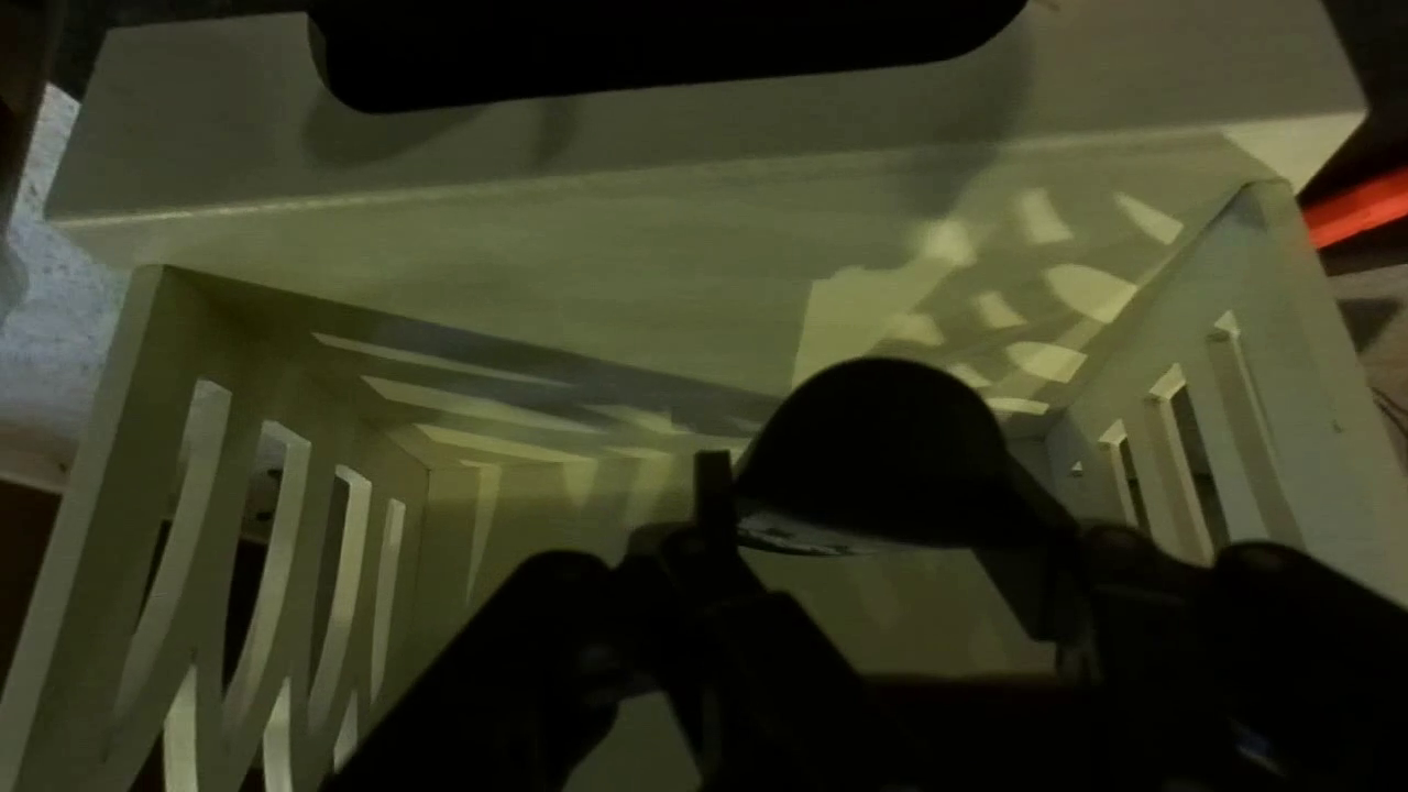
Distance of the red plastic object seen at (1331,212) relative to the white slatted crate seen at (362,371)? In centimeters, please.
46.7
